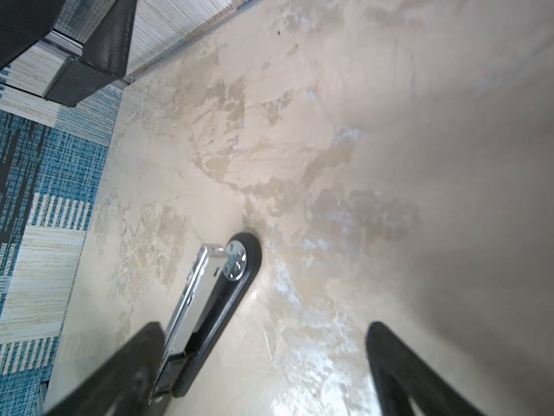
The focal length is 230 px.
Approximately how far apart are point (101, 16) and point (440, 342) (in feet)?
1.829

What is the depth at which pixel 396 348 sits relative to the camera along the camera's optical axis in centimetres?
8.0

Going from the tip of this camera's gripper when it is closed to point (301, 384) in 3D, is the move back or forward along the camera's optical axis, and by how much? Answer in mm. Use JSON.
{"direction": "forward", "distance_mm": 48}

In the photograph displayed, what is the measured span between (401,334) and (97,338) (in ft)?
1.482

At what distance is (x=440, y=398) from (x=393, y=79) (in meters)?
0.142

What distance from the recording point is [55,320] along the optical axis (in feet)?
1.816

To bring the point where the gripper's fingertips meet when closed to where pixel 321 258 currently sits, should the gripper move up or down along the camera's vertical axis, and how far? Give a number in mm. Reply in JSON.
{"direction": "up", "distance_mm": 20}

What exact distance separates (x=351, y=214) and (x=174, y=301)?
0.669 feet

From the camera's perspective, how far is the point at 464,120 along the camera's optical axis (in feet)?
0.379

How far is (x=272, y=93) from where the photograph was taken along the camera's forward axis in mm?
203

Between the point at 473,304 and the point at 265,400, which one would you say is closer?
the point at 473,304

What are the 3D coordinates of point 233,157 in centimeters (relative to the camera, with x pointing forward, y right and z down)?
(22.2, -4.2, -4.6)

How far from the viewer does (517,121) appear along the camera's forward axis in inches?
4.11

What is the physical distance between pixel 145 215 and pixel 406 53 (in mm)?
338

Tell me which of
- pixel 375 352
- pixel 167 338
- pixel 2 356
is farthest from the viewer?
pixel 2 356

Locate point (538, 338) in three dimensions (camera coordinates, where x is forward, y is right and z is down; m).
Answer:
(0.091, 0.095, 0.044)

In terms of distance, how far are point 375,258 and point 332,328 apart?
0.148 feet

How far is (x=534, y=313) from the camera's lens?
93 mm

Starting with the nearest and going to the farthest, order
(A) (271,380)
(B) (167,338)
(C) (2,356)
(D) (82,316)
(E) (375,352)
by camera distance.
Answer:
1. (E) (375,352)
2. (A) (271,380)
3. (B) (167,338)
4. (D) (82,316)
5. (C) (2,356)

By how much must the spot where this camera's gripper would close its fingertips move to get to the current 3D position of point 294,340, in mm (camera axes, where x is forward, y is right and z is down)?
(55, 17, 29)

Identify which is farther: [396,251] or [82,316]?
[82,316]

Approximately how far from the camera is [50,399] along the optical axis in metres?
0.472

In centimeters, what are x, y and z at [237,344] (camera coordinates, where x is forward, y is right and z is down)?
(17.9, -3.1, 9.8)

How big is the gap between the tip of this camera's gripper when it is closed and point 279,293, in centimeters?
6.9

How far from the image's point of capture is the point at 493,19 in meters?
0.116

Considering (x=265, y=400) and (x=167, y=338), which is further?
(x=167, y=338)

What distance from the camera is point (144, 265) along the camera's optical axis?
301 mm
